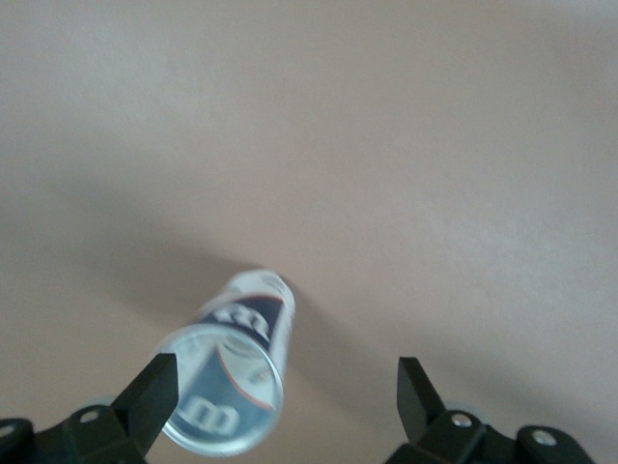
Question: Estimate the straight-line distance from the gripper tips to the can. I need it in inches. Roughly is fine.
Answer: 3

